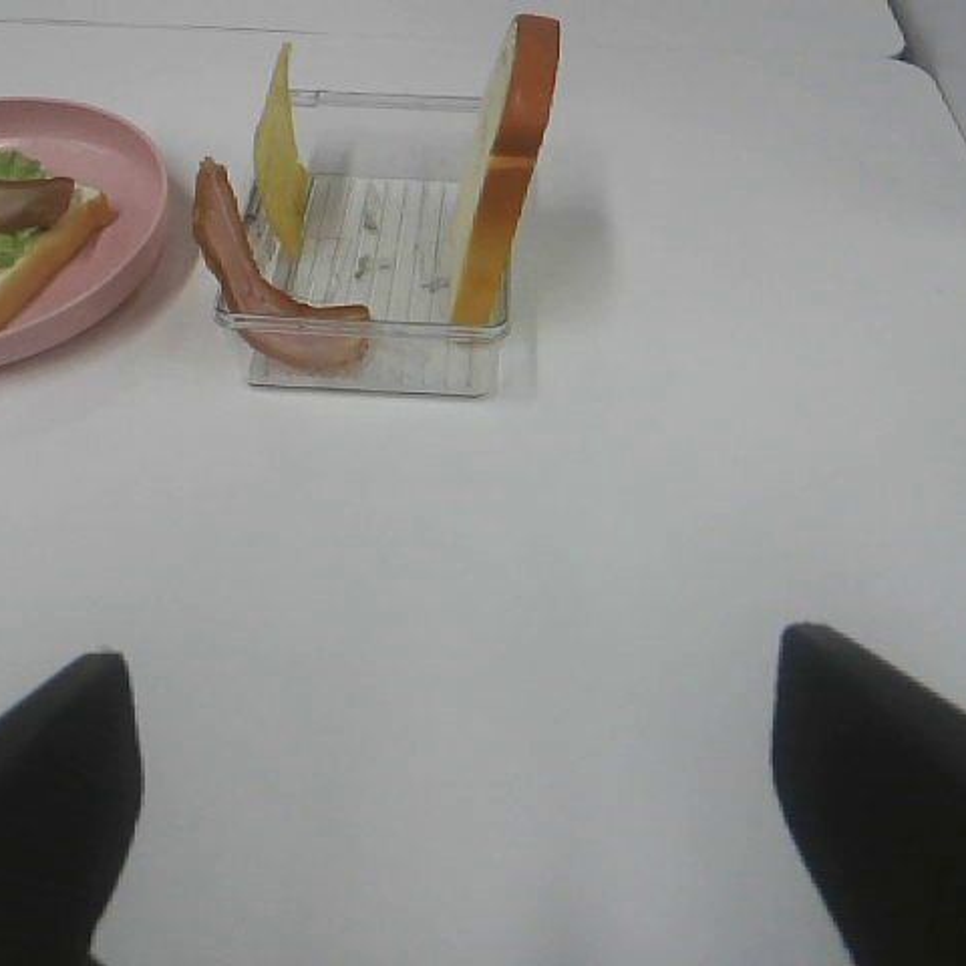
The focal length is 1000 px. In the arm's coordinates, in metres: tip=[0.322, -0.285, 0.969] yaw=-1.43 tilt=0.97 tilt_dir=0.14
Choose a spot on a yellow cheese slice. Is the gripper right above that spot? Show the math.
Yellow cheese slice: pixel (276, 166)
Spot straight below the gripper: below the picture
Offset right in the picture: about -0.075 m
Offset up in the picture: about 0.374 m
Picture right, in the arm's axes = (cos(yaw), sin(yaw)) = (cos(-1.43), sin(-1.43)) = (0.140, -0.990)
Picture up, in the arm's axes = (-sin(yaw), cos(yaw)) = (0.990, 0.140)
Move = offset right * picture right + offset up * picture up = -0.075 * (0.140, -0.990) + 0.374 * (0.990, 0.140) = (0.360, 0.127) m
Goal = tip + move = (0.322, -0.285) + (0.360, 0.127) = (0.682, -0.158) m
Length of the move = sqrt(0.360^2 + 0.127^2) = 0.382 m
Lined up (within 0.02 m)? 0.382 >= 0.02, so no
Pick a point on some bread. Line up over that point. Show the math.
Bread: pixel (524, 79)
Spot straight below the gripper: below the picture
Offset right in the picture: about 0.042 m
Offset up in the picture: about 0.325 m
Picture right, in the arm's axes = (cos(yaw), sin(yaw)) = (cos(-1.43), sin(-1.43)) = (0.140, -0.990)
Picture up, in the arm's axes = (-sin(yaw), cos(yaw)) = (0.990, 0.140)
Move = offset right * picture right + offset up * picture up = 0.042 * (0.140, -0.990) + 0.325 * (0.990, 0.140) = (0.328, 0.004) m
Goal = tip + move = (0.322, -0.285) + (0.328, 0.004) = (0.650, -0.281) m
Length of the move = sqrt(0.328^2 + 0.004^2) = 0.328 m
Lined up already (within 0.02 m)? 0.328 >= 0.02, so no
